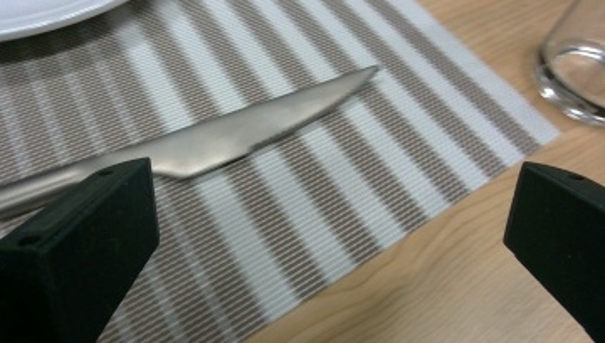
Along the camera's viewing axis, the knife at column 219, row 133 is 5 inches out.
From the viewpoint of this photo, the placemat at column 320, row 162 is 6 inches away.
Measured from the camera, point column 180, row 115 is 6 inches away.
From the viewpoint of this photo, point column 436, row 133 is 6 inches away.
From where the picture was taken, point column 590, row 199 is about 3 inches away.
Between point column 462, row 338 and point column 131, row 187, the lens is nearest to point column 131, row 187.
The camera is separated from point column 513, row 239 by 3 inches.
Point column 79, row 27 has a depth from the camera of 7 inches.
